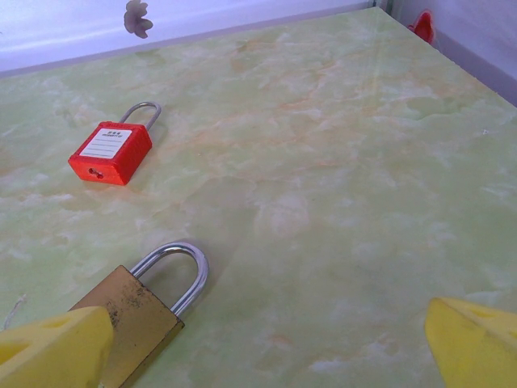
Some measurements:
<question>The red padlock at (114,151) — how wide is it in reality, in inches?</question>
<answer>Approximately 1.8 in</answer>
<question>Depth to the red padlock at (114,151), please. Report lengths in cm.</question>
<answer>Approximately 21.8 cm</answer>
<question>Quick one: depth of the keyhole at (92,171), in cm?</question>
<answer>Approximately 22.3 cm</answer>
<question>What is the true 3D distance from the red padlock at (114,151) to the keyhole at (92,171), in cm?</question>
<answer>Approximately 2.3 cm</answer>
